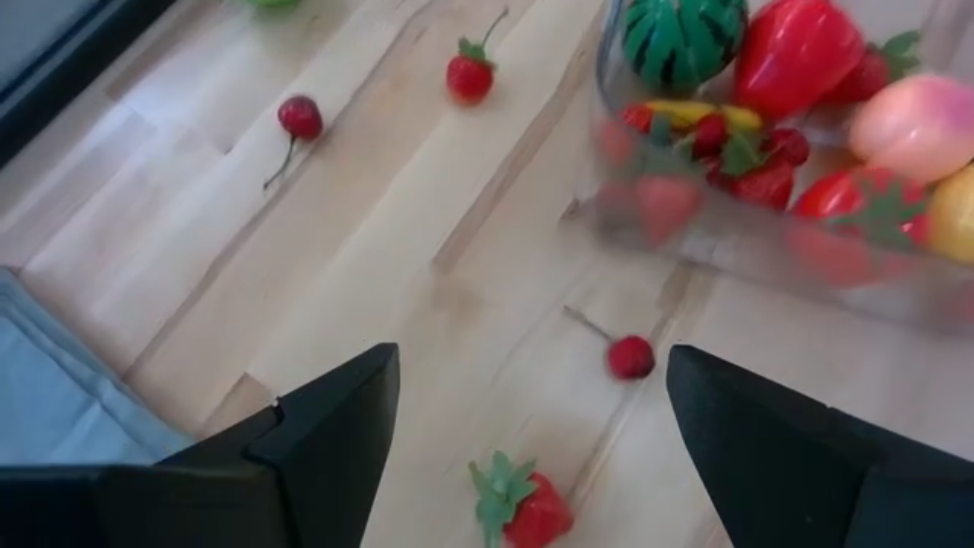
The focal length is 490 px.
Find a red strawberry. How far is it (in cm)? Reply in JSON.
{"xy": [522, 509], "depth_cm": 20.8}
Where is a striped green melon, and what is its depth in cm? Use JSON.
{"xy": [681, 32], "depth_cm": 23.7}
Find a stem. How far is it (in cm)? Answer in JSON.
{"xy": [285, 165], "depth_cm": 27.2}
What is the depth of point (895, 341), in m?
0.25
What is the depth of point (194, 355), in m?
0.24
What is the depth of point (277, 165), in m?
0.27
